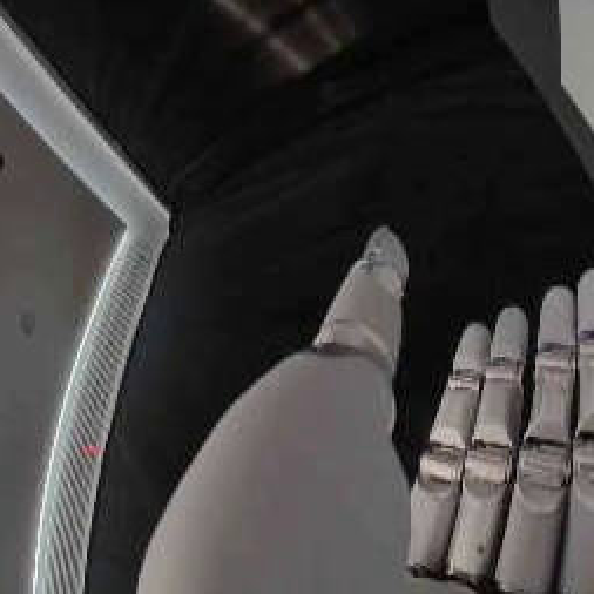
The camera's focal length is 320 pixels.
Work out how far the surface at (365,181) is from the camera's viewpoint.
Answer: 103.5cm.
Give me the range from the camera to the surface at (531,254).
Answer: 61.1cm.
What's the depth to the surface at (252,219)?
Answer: 133.8cm.
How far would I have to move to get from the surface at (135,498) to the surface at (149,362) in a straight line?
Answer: 48.6cm.
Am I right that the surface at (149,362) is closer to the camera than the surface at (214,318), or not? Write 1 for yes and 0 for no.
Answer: 0
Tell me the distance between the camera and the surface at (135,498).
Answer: 112.8cm.
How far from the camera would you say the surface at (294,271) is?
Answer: 104.3cm.
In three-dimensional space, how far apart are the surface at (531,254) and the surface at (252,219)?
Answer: 103.2cm.
